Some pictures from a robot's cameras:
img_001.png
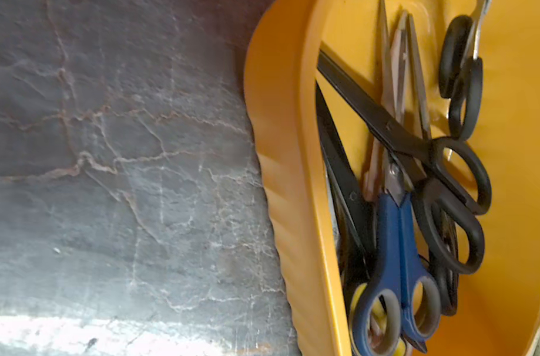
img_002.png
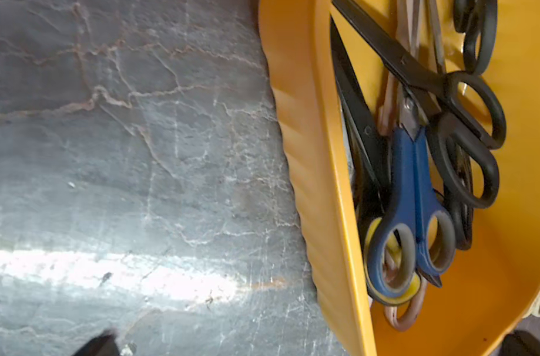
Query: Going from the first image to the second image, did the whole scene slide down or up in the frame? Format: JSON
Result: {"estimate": "up"}
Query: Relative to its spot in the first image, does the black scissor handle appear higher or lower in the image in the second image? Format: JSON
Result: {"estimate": "higher"}
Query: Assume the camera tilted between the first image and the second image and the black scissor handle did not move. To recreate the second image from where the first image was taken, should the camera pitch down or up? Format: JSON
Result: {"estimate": "down"}
